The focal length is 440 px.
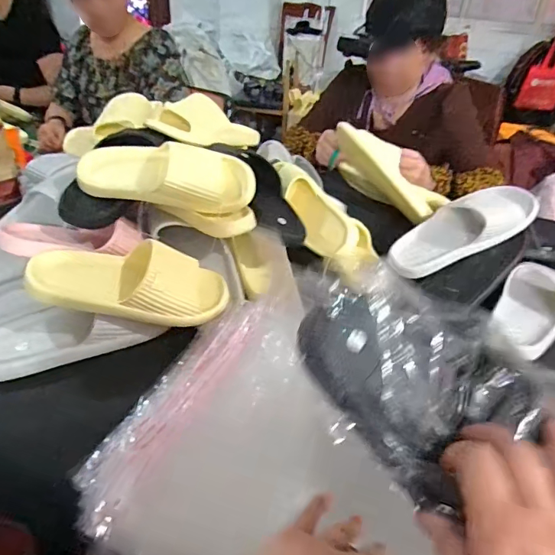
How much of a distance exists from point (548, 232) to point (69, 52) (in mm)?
1683

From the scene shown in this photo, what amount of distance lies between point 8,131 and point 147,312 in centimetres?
67.7

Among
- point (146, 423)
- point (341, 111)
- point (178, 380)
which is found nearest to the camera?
point (146, 423)

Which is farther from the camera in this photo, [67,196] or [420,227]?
[420,227]

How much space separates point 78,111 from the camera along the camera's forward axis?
1486mm

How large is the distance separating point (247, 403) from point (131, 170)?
393mm

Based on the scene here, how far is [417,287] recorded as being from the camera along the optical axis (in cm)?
69.5

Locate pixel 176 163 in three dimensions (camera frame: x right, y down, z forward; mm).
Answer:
(-141, -159, 606)

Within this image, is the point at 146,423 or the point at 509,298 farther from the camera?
the point at 509,298

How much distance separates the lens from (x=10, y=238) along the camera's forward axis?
57.0 centimetres

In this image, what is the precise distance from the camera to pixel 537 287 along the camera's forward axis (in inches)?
27.22

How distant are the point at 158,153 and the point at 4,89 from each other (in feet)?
4.376

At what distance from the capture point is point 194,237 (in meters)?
0.662

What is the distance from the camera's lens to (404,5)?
0.919 metres

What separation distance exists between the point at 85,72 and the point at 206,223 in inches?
44.77

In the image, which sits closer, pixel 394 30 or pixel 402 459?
pixel 402 459

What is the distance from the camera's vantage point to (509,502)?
215mm

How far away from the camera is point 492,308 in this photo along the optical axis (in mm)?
677

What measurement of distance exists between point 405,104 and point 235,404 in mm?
917

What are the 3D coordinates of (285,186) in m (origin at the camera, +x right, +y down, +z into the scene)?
(0.014, -0.161, 0.773)

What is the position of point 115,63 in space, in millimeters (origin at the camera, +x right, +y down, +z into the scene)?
(-511, -675, 1377)

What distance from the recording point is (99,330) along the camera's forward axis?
572 mm

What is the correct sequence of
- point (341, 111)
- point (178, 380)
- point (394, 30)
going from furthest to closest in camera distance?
point (341, 111)
point (394, 30)
point (178, 380)
